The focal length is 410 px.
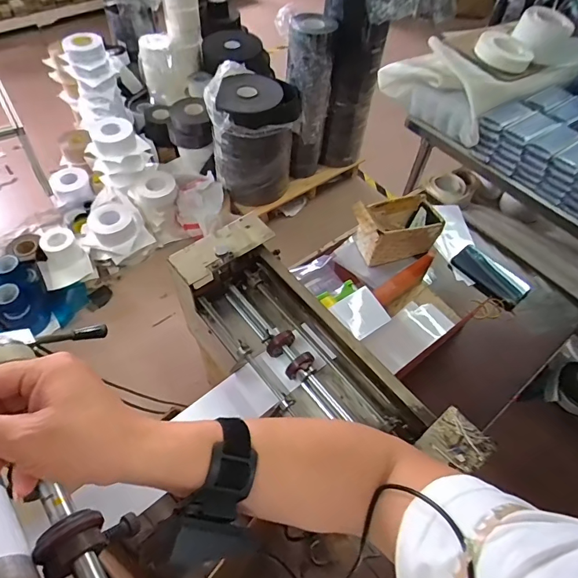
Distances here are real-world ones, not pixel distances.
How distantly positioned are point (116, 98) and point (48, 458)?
6.430 feet

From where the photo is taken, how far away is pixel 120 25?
7.038 ft

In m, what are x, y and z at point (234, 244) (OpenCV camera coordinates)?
(-0.086, -0.070, 0.653)

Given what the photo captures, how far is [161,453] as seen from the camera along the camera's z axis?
28.2cm

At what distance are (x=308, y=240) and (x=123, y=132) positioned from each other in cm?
91.8

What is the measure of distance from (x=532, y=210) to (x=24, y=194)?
2.118 m

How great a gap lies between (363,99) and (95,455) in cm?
191.5

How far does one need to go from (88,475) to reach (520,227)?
122.5cm

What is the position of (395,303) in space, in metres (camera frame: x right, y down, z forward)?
(0.222, 0.031, 0.861)

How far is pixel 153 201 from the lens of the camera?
1.708m

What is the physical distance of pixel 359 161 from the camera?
2.150m

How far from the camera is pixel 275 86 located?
1598 mm

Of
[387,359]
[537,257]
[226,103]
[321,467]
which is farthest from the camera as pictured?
[226,103]

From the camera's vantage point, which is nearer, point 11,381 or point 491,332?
point 11,381

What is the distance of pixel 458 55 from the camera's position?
1.111m

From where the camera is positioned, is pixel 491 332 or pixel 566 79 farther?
pixel 566 79

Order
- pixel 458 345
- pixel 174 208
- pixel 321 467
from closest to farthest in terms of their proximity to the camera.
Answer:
pixel 321 467 → pixel 458 345 → pixel 174 208

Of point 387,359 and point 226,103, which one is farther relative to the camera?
point 226,103

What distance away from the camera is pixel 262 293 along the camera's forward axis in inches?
26.43

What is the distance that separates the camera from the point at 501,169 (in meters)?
1.015

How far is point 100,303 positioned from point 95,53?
1023mm

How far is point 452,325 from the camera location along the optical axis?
2.776 feet

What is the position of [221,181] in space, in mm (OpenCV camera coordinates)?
(-294, -468, 1797)
